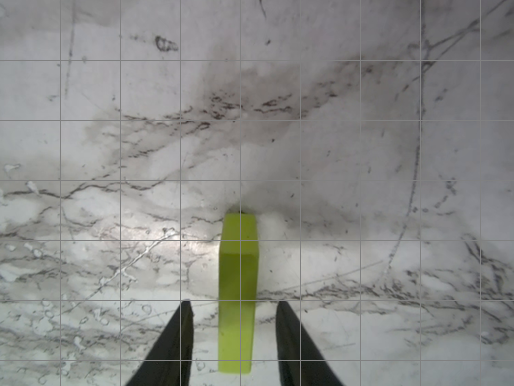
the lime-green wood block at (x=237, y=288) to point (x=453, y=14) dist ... 122 mm.
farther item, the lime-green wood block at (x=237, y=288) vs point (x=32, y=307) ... Point (x=32, y=307).
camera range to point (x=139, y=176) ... 102 mm.
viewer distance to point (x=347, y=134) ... 101 mm.
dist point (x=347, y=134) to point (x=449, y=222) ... 66 mm.
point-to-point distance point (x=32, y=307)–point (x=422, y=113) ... 221 mm.
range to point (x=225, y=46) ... 86 mm.
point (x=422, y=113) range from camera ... 99 mm.
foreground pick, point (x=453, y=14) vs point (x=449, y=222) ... Point (x=453, y=14).
